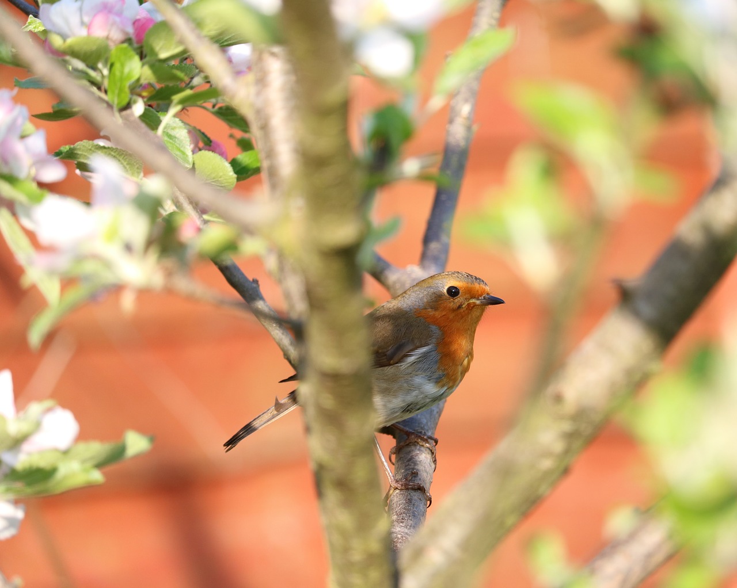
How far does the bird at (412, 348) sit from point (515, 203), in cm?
27.5 centimetres
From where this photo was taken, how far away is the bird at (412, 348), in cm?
47.4 centimetres
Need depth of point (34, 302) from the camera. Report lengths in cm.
58.8 centimetres
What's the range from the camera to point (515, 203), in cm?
20.2 centimetres
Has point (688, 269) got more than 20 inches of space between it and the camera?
nope
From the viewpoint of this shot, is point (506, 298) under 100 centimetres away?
yep
